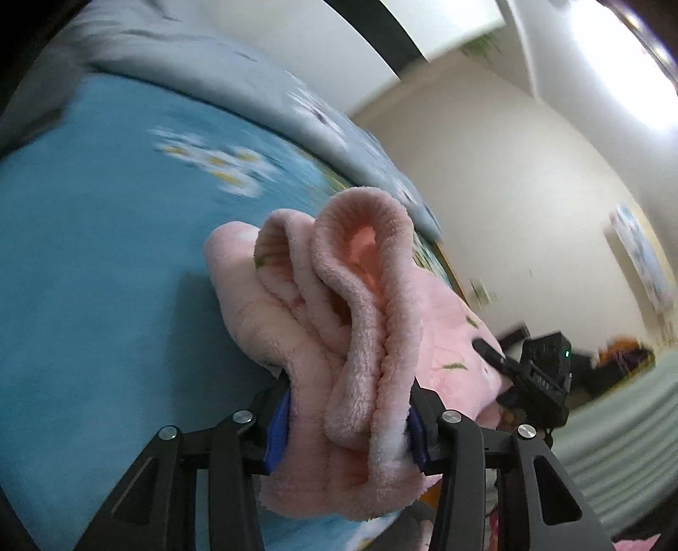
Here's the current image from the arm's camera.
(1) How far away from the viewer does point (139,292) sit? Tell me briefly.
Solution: About 6.2 in.
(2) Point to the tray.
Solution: This photo doesn't show any tray.
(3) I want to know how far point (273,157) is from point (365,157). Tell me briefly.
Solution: Just about 15.0 in.
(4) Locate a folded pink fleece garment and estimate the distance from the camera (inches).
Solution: (339,339), 4.1 in
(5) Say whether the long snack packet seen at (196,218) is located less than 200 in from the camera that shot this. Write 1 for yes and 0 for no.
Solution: I can't tell, because I don't see any long snack packet.
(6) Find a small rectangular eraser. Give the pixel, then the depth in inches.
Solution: This photo doesn't show any small rectangular eraser.
